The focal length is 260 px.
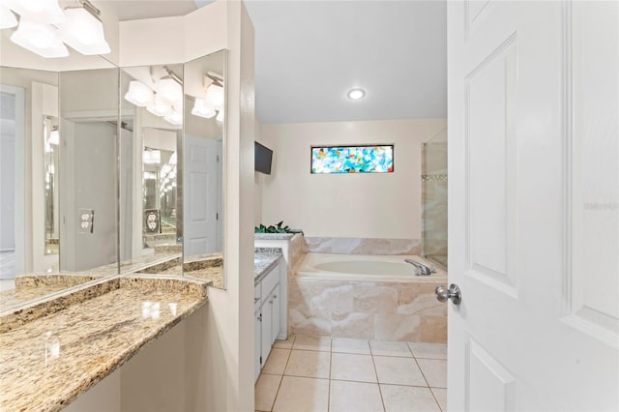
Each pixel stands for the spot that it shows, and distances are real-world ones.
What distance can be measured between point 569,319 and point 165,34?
68.2 inches

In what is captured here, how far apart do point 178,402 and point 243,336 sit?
41cm

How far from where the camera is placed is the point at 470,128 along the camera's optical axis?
31.5 inches

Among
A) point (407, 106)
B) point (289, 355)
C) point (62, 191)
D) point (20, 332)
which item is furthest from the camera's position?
point (407, 106)

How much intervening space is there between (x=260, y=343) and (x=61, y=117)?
1.62 metres

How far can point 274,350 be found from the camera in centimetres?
216

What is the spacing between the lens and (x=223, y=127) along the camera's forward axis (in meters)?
1.09

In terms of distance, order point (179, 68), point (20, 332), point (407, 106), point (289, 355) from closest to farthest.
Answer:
point (20, 332) → point (179, 68) → point (289, 355) → point (407, 106)

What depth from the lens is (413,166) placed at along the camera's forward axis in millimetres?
3283

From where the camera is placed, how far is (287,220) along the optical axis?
3.48 metres

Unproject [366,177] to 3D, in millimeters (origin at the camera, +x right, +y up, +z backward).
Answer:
(732, 369, -3350)

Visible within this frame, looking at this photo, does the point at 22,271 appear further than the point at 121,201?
No

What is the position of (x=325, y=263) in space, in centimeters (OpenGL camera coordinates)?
(18, -67, -299)

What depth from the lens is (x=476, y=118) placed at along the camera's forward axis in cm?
77

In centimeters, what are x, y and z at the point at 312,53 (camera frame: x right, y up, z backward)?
(3, 134, -228)

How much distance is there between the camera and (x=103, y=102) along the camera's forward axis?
1217 mm

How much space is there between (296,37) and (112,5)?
129 cm

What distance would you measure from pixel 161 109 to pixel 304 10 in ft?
4.25

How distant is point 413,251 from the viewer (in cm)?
327

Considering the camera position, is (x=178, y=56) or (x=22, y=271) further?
(x=178, y=56)

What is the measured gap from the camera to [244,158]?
1152 millimetres

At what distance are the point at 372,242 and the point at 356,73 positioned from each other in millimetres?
1971

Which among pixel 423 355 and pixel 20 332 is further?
pixel 423 355
